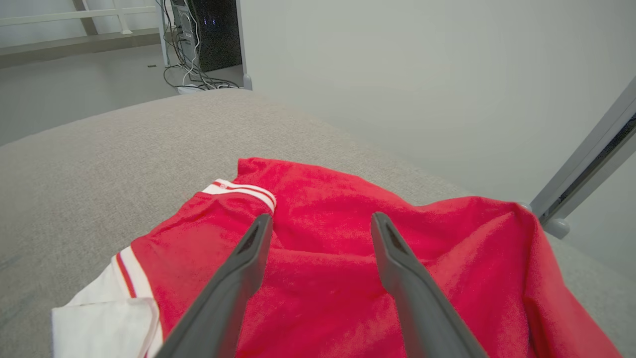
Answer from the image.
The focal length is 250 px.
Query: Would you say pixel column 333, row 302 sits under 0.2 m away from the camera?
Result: Yep
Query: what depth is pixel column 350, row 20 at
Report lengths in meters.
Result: 0.582 m
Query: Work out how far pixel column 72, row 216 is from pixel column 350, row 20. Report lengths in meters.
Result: 0.628 m
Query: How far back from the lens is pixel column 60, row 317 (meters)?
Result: 0.147 m
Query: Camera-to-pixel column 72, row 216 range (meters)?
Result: 0.212 m
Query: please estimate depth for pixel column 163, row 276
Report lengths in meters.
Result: 0.161 m
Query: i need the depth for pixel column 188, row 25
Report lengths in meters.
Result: 1.542 m
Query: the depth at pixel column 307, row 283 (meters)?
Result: 0.149 m
